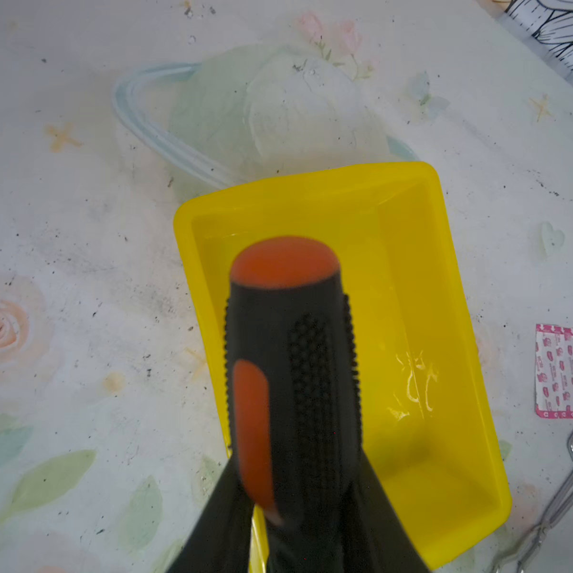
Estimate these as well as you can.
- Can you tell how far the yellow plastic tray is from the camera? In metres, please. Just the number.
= 0.288
